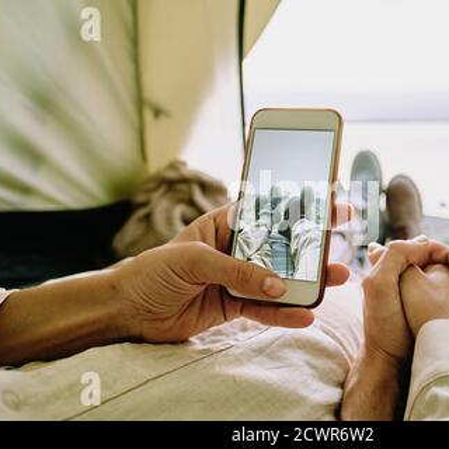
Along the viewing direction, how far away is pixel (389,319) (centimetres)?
Approximately 52.6 cm.
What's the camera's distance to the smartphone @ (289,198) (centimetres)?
Approximately 50.3 cm.
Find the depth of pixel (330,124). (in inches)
Approximately 20.0 in.
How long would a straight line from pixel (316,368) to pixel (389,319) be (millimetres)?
Approximately 69 mm.
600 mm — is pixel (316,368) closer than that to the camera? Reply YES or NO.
YES.
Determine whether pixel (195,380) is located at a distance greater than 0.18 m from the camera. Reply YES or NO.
YES.
